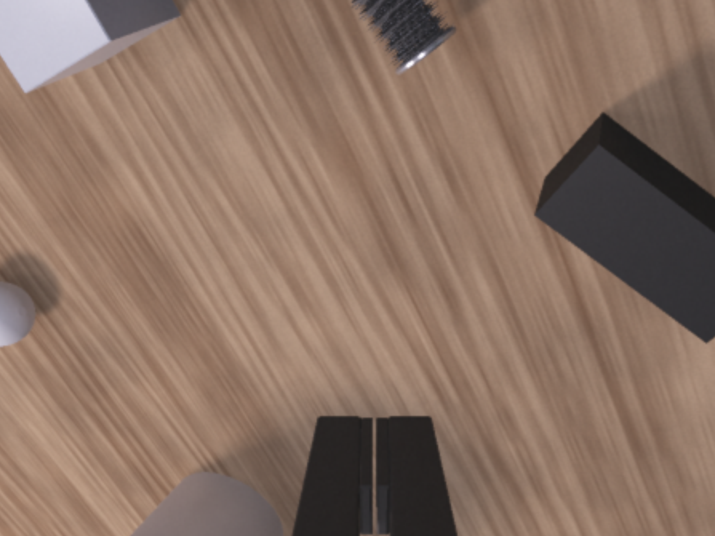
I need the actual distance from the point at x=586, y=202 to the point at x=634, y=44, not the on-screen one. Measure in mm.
44 millimetres
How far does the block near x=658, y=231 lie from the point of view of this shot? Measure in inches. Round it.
7 inches
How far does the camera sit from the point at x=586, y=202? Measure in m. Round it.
0.18 metres
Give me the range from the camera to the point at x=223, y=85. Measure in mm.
233 millimetres
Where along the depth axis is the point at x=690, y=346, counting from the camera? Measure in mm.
223 millimetres
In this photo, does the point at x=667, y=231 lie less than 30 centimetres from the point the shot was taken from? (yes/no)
yes
